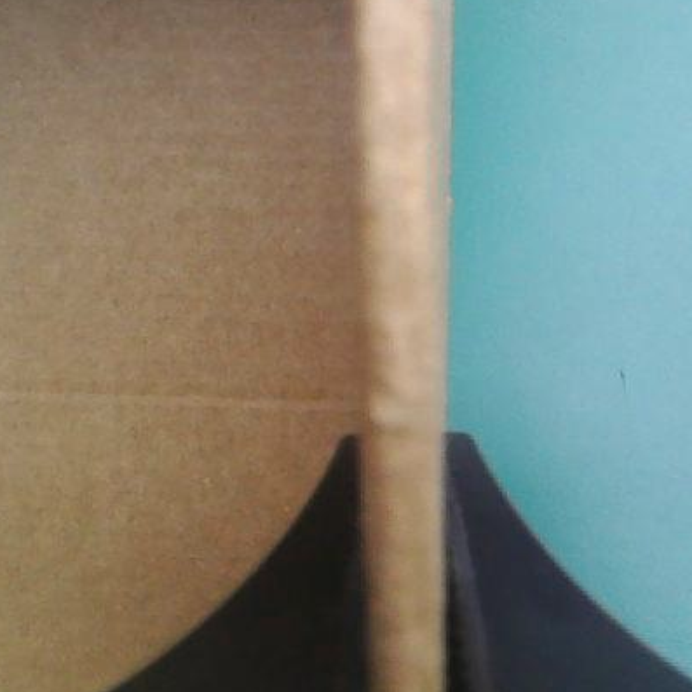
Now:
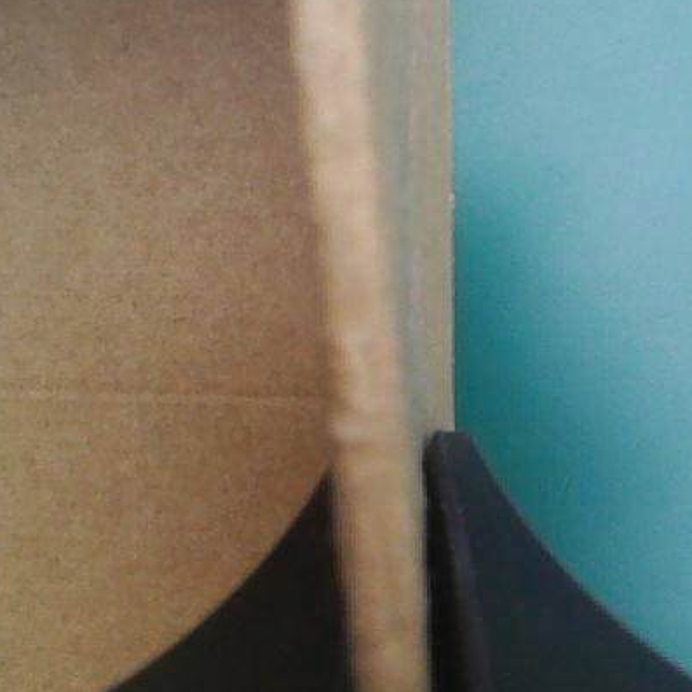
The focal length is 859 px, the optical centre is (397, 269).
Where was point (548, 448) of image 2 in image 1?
hidden
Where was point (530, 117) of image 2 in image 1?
[504, 341]
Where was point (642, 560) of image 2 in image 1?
out of view
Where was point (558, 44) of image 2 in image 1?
[532, 293]
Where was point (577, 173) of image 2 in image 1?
[532, 388]
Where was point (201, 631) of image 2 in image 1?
on the gripper
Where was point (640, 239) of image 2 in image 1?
[571, 446]
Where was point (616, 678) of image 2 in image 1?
on the gripper
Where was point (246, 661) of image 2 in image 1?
on the gripper
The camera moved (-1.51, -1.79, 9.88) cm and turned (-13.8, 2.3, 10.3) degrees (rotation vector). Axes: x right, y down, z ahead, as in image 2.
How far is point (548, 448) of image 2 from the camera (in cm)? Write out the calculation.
Match in image 1: hidden, so can't triangulate
Depth ~ 27.6 cm
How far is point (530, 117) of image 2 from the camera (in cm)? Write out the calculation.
Match in image 1: (504, 341)
Lens distortion: small
With the camera's turn undone = (504, 341) rotated by (13.8, -2.3, -10.3) degrees = (463, 117)
Shift in x = 463 - 530 = -67 px
Pixels from centre = 463 - 397 = 66 px
Depth = (focal length * move right - pixels from centre * move ahead) / shift = (859 * (-1.51) - 66 * 9.88) / (-67) = (-1297.09 - 652.08) / (-67) = -1949.17 / (-67) = 29.1 cm
